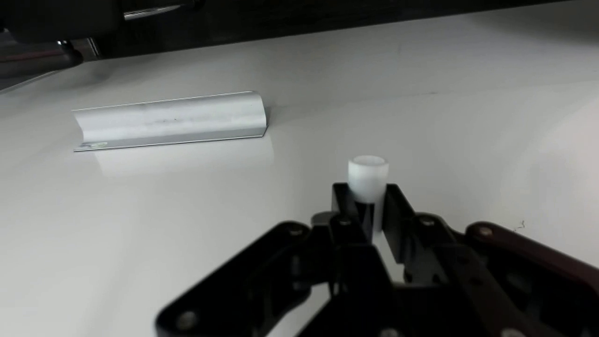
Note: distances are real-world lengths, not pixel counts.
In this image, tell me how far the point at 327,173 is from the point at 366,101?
0.733 feet

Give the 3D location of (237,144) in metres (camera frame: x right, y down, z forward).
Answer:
(-0.090, -0.034, 0.479)

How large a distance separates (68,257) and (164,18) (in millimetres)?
1385

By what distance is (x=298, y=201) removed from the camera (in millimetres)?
342

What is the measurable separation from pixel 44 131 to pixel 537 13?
127.7 cm

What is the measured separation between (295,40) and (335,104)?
29.20 inches

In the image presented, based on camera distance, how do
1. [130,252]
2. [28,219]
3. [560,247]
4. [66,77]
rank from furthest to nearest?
[66,77], [28,219], [130,252], [560,247]

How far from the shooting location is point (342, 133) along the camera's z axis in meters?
0.458

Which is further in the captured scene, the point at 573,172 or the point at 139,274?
the point at 573,172

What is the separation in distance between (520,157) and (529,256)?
29.2 centimetres

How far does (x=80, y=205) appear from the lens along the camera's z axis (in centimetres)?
40.6

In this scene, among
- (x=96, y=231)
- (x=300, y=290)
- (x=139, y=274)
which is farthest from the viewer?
(x=96, y=231)

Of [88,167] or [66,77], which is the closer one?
[88,167]

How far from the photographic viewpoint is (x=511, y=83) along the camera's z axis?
0.538m

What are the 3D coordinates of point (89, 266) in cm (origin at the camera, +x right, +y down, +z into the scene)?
(-19.1, 8.8, 30.8)

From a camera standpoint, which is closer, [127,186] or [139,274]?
[139,274]

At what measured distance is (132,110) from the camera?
0.524 m

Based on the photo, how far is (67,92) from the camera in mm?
1008

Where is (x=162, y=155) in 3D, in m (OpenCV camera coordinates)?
(-0.199, -0.020, 0.489)

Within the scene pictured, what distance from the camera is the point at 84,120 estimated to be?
554mm

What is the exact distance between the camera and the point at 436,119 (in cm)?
45.5

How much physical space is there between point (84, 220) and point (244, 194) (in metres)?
0.179

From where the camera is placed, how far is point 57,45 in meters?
1.091
